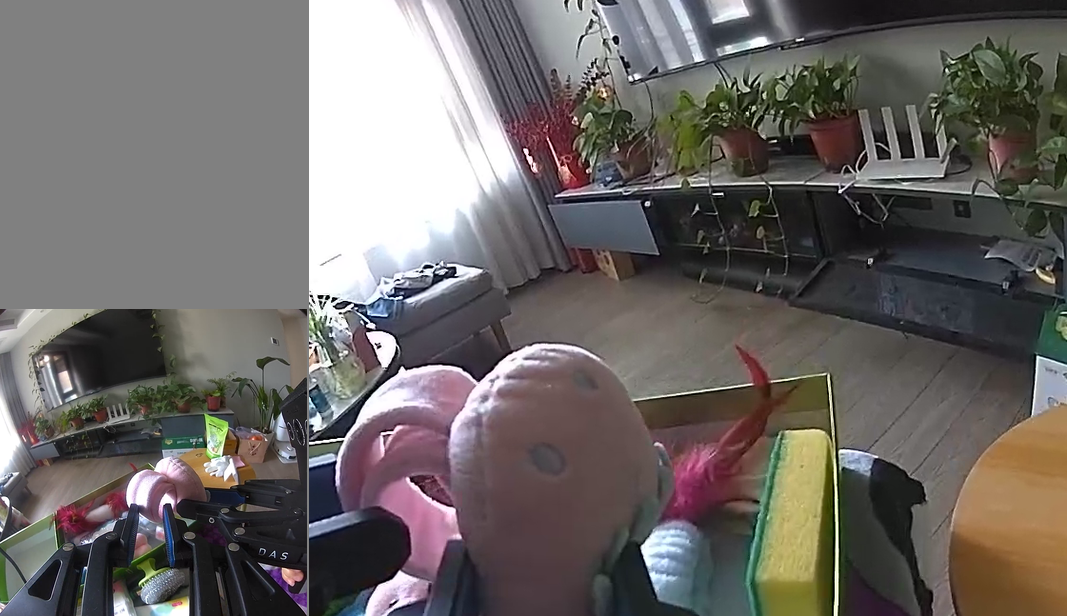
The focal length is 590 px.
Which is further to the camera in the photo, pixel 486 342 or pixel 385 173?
pixel 385 173

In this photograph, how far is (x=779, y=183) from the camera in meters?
1.572

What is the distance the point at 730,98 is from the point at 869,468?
4.724ft

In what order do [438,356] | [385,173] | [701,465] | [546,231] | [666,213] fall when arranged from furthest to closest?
[546,231] > [385,173] > [666,213] > [438,356] > [701,465]

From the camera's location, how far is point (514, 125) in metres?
2.488

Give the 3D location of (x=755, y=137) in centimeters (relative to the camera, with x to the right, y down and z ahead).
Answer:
(21.2, -49.9, 166.7)

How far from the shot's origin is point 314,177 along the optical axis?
7.146 feet

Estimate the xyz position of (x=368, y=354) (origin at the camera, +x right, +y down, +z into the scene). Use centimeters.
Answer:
(-66.2, 8.3, 109.0)

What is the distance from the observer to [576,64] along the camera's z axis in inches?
91.89

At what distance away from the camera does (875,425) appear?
121.1 centimetres

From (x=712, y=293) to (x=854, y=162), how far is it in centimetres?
78.4

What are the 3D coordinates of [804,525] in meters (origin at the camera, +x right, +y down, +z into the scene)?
(0.052, 0.087, 0.229)

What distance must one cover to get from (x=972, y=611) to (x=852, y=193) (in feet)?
3.990

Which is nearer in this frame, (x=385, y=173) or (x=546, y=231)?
(x=385, y=173)

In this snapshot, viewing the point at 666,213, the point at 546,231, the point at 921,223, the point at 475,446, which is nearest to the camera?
the point at 475,446

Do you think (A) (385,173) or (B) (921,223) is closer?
(B) (921,223)

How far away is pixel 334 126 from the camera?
7.186ft

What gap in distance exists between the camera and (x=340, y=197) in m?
2.257

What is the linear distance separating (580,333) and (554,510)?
202.0cm

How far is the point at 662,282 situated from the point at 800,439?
80.48 inches

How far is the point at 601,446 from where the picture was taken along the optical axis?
0.112 m

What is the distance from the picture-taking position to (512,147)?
2.572m

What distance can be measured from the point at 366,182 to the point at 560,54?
1045 mm
